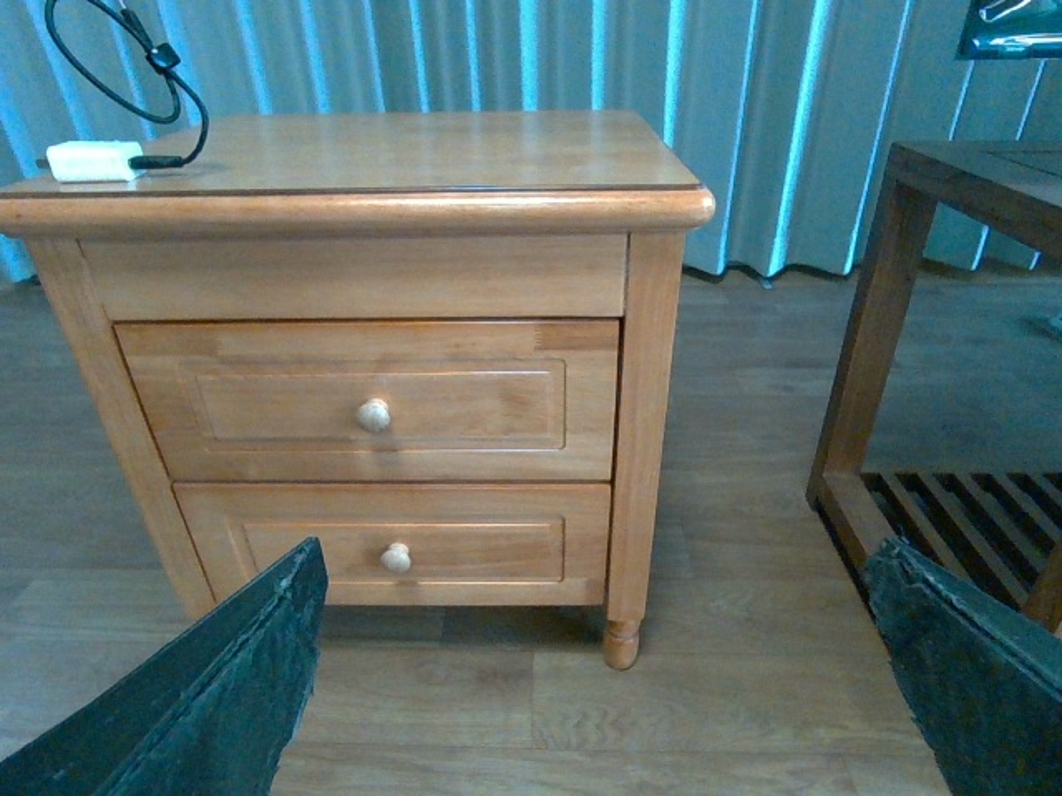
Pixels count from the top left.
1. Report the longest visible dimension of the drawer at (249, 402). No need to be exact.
37 centimeters
